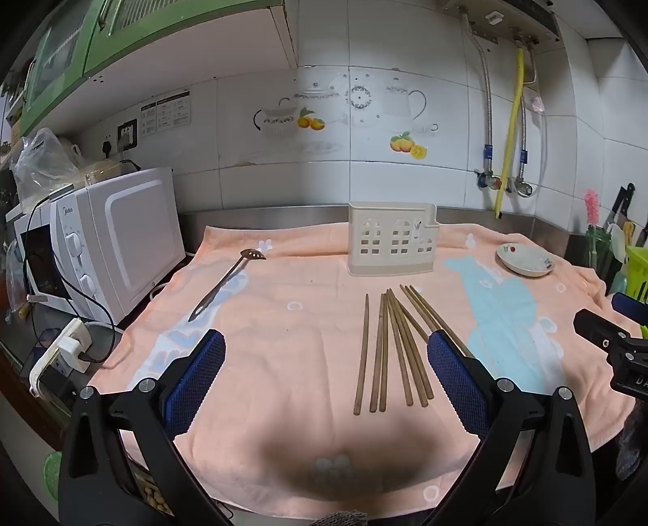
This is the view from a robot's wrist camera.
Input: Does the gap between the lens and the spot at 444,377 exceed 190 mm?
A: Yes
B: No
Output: B
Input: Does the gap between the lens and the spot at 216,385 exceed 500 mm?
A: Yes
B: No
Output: B
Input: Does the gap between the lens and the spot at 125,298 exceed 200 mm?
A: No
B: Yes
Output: B
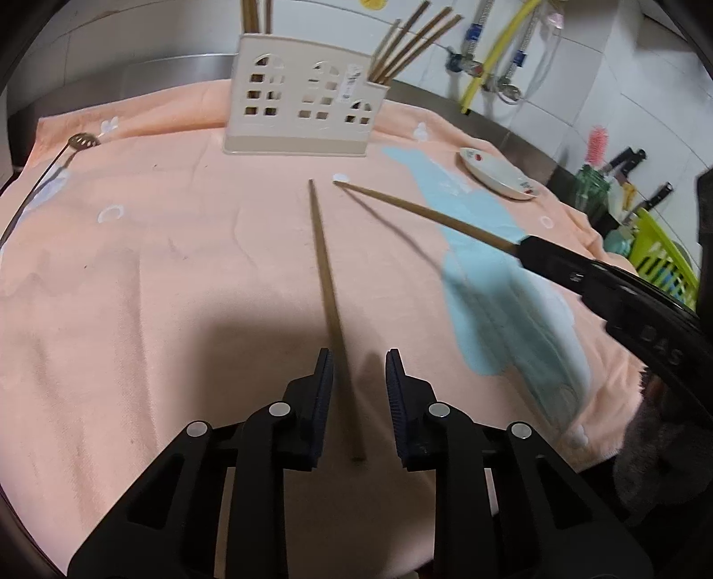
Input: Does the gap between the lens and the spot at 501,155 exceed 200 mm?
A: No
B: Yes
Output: B
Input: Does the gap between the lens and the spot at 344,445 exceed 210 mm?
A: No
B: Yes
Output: A
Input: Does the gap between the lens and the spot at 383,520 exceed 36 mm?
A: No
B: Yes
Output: B
